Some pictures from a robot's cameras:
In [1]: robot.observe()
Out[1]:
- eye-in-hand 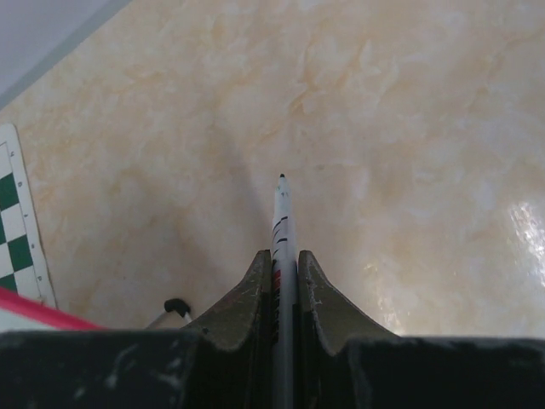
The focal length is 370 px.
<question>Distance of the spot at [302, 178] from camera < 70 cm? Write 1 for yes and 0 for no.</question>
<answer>1</answer>
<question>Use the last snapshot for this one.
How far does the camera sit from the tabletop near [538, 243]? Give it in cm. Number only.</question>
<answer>22.0</answer>
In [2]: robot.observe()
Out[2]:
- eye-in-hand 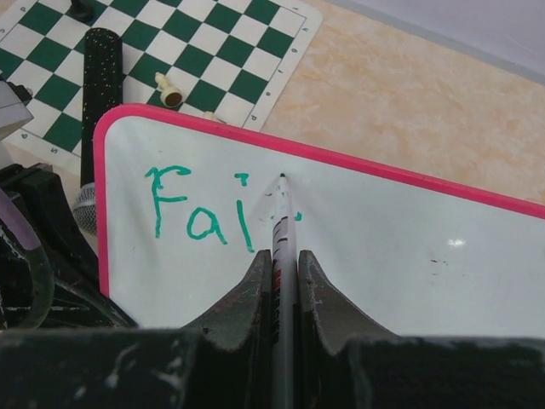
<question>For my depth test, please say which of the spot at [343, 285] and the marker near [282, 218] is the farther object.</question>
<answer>spot at [343, 285]</answer>
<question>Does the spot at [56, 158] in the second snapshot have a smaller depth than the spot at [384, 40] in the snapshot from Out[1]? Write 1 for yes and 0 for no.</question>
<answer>0</answer>
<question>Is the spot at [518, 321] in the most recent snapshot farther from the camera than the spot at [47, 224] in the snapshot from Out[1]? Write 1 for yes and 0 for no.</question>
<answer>0</answer>
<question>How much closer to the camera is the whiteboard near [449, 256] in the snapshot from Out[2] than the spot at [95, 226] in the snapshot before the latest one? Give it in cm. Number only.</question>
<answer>19.0</answer>
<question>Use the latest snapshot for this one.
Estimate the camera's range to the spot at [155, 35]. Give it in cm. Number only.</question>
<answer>46.2</answer>
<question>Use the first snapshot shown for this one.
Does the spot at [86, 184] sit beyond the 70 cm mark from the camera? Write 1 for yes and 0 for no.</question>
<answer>0</answer>
